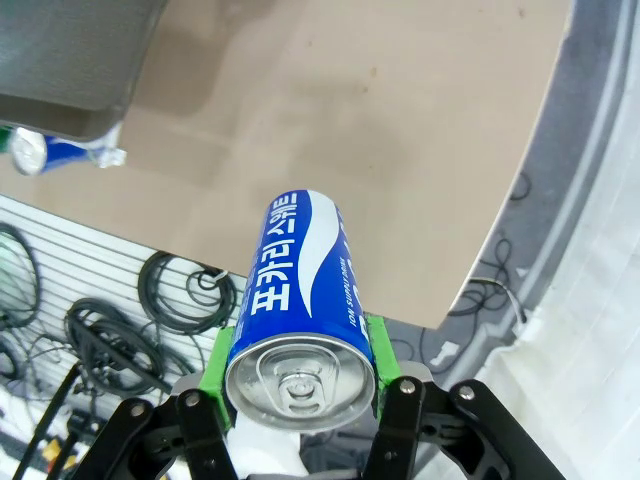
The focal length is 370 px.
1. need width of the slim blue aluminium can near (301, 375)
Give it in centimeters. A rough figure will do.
That'd be about 5 cm.
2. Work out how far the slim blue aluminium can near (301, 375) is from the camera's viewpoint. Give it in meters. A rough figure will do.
0.12 m, roughly.
